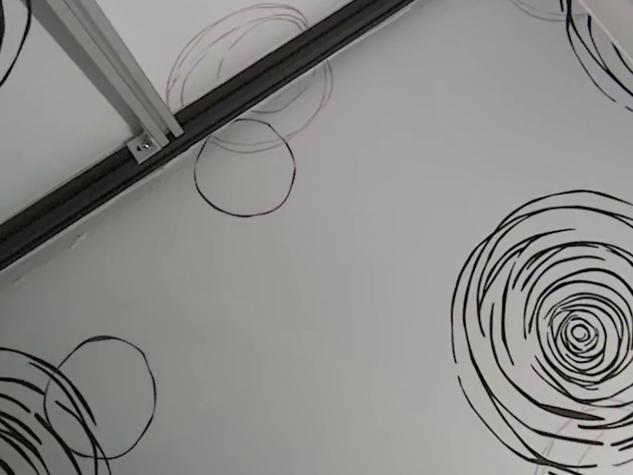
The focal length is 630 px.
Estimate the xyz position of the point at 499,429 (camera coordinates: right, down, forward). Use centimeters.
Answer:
(19.9, 19.3, 64.9)

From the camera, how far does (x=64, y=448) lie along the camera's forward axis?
2.266ft

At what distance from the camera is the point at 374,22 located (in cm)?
77.7

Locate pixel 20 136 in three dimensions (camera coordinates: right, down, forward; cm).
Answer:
(-27.6, -8.9, 63.9)

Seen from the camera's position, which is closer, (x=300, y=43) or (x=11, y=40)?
(x=11, y=40)

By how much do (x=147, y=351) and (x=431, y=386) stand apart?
310mm

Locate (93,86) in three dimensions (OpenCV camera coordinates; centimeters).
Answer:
(-20.9, -13.6, 63.8)

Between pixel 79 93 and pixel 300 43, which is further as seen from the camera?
pixel 300 43

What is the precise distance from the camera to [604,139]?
2.366 feet

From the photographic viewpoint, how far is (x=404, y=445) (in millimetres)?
656

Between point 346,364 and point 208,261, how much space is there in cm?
19.0

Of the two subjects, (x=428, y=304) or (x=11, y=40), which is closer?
(x=11, y=40)

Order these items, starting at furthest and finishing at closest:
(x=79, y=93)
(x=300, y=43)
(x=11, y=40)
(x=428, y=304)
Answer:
(x=300, y=43), (x=428, y=304), (x=79, y=93), (x=11, y=40)

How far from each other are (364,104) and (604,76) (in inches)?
11.97

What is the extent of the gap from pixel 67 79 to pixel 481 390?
1.649 feet

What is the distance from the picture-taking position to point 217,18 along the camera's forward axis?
0.657 meters

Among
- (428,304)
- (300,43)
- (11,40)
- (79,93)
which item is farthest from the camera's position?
(300,43)

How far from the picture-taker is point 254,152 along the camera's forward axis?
0.758 m

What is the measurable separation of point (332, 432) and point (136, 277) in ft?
0.893

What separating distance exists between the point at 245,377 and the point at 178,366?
7.4cm

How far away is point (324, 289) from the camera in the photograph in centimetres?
70.8

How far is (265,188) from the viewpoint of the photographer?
746 millimetres

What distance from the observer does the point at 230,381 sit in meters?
0.692
